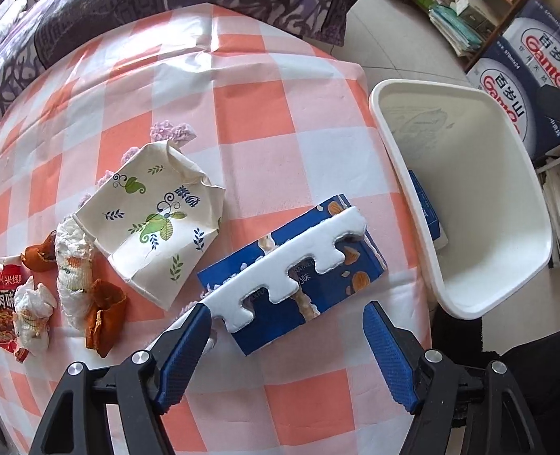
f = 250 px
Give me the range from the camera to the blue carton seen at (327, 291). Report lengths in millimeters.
Around 132 mm.
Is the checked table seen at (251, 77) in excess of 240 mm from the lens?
No.
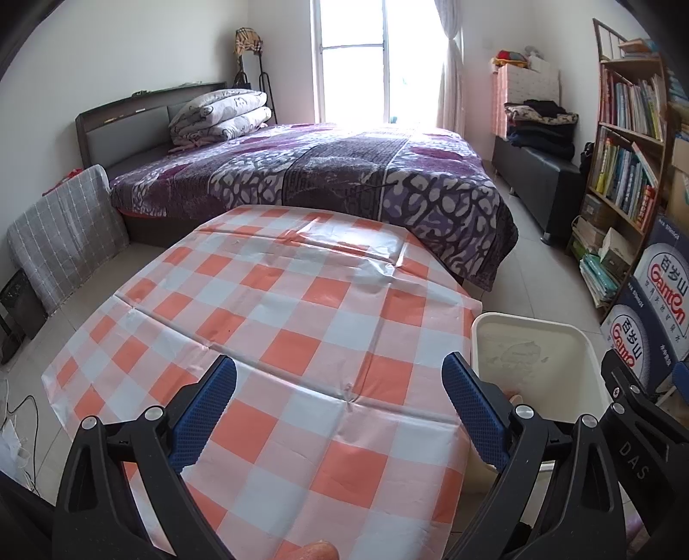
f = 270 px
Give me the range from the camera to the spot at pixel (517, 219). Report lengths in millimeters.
Around 1214 mm.
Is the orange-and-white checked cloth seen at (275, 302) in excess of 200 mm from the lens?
Yes.
